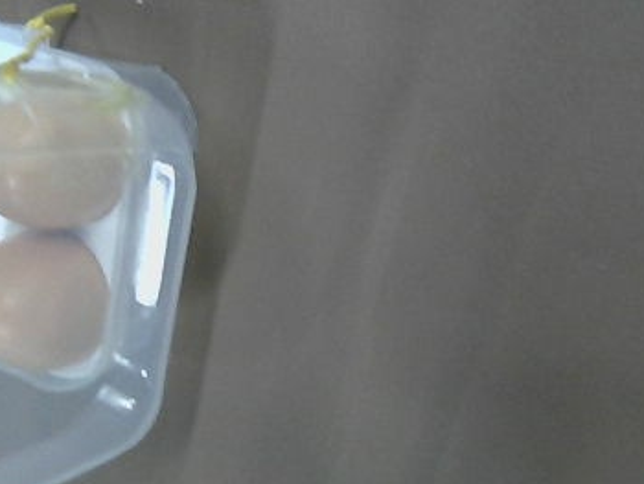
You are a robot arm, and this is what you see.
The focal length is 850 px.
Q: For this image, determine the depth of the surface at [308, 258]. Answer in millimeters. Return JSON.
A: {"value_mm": 259}
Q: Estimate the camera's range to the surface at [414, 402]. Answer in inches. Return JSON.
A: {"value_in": 9.9}
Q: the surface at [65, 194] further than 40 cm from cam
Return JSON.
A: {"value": false}
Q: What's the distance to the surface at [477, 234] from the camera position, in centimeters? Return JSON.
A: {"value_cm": 23.7}
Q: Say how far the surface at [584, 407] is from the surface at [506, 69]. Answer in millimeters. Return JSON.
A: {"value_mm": 93}
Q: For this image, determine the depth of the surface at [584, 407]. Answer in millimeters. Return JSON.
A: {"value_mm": 232}
